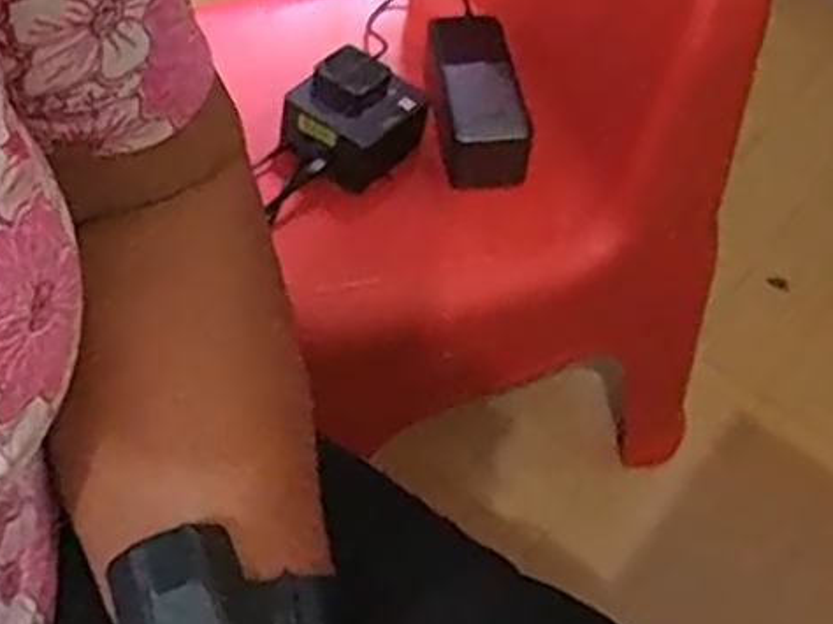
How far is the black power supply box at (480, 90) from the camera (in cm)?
73.7
